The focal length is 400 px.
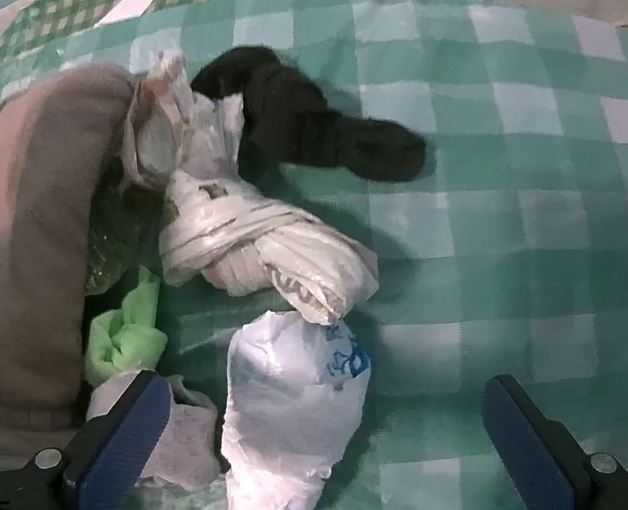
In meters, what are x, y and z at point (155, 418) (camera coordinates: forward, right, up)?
(0.097, -0.044, -0.045)

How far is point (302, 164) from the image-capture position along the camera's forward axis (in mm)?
173

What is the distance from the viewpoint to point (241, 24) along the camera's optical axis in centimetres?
20.5

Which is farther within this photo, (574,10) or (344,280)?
(574,10)

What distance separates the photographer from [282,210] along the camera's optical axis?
0.480 feet

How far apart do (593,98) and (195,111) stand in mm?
209

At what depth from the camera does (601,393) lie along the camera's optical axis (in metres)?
0.14

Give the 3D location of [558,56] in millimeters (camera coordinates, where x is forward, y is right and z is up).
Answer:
(176, 140, 117)

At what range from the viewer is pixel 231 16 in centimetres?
20.8

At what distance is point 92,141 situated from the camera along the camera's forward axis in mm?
154

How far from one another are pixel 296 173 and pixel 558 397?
0.527 feet

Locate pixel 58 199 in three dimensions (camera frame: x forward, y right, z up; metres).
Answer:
(0.145, -0.111, 0.025)

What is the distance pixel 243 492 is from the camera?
125 millimetres

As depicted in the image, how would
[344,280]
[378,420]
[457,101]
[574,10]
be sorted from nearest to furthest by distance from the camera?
[344,280], [378,420], [457,101], [574,10]

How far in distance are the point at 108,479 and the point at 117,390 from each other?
0.232ft

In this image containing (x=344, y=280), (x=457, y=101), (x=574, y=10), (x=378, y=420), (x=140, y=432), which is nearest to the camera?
(x=140, y=432)

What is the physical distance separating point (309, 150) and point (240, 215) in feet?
0.15

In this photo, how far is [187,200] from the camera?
0.15m

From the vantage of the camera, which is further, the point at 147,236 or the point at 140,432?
the point at 147,236

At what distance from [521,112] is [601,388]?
5.60 inches

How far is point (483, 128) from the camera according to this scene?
175 millimetres

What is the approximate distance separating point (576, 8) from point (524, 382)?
3.373ft

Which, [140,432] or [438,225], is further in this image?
[438,225]
